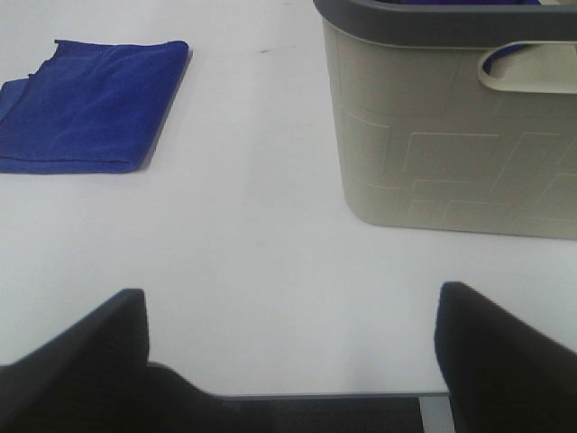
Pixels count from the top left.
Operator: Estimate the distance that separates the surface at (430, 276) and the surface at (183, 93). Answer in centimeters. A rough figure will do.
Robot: 31
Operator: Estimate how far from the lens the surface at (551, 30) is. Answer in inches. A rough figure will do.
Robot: 7
